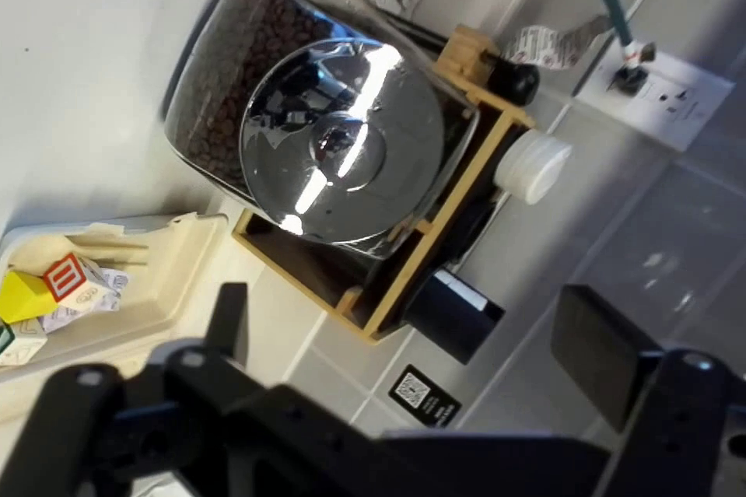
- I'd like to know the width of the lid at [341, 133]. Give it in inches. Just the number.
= 5.0
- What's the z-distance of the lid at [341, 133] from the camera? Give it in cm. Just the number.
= 35.6
